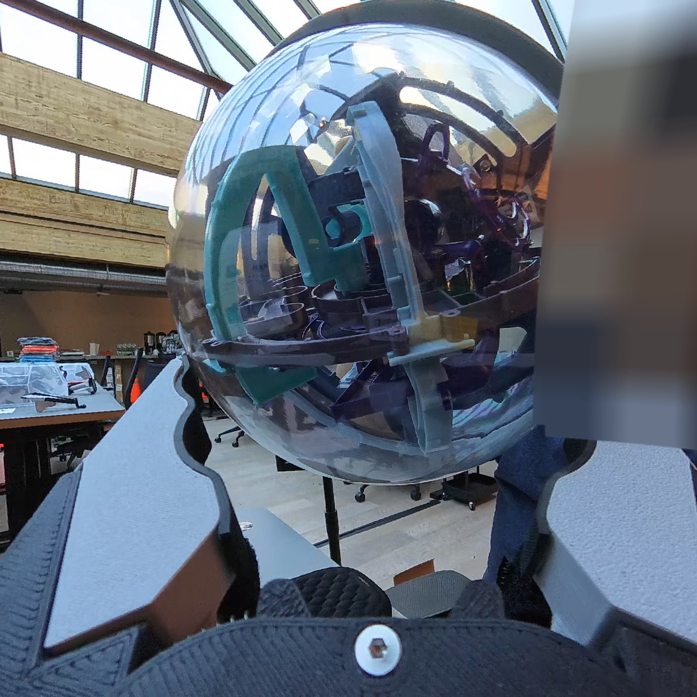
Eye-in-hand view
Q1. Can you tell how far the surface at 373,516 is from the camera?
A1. 7.8 feet

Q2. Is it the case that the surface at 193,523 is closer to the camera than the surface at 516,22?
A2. yes

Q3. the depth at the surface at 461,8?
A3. 0.4 feet

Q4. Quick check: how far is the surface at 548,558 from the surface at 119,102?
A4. 16.5 feet

